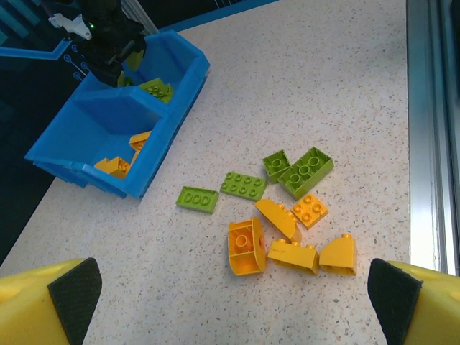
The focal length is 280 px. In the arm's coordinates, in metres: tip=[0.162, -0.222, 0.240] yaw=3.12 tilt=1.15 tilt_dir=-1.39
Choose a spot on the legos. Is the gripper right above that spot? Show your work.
Legos: pixel (244, 248)
Where the gripper would land: (336, 339)
Gap right in the picture ≈ -0.075 m
Gap up in the picture ≈ 0.086 m
Picture right, in the arm's axes = (cos(yaw), sin(yaw)) = (cos(3.12), sin(3.12)) = (-1.000, 0.022)
Picture up, in the arm's axes = (-sin(yaw), cos(yaw)) = (-0.022, -1.000)
Move = gap right × picture right + gap up × picture up = -0.075 × (-1.000, 0.022) + 0.086 × (-0.022, -1.000) = (0.073, -0.088) m
New position = tip + move = (0.162, -0.222) + (0.073, -0.088) = (0.235, -0.310) m
Distance to move = √(0.073² + (-0.088)²) = 0.114 m
Lined up (within 0.02 m)? 0.114 ≥ 0.02, so no
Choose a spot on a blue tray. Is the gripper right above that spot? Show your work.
Blue tray: pixel (176, 108)
Where the gripper would land: (336, 339)
Gap right in the picture ≈ -0.194 m
Gap up in the picture ≈ 0.358 m
Picture right, in the arm's axes = (cos(yaw), sin(yaw)) = (cos(3.12), sin(3.12)) = (-1.000, 0.022)
Picture up, in the arm's axes = (-sin(yaw), cos(yaw)) = (-0.022, -1.000)
Move = gap right × picture right + gap up × picture up = -0.194 × (-1.000, 0.022) + 0.358 × (-0.022, -1.000) = (0.186, -0.362) m
New position = tip + move = (0.162, -0.222) + (0.186, -0.362) = (0.348, -0.584) m
Distance to move = √(0.186² + (-0.362)²) = 0.407 m
Lined up (within 0.02 m)? 0.407 ≥ 0.02, so no
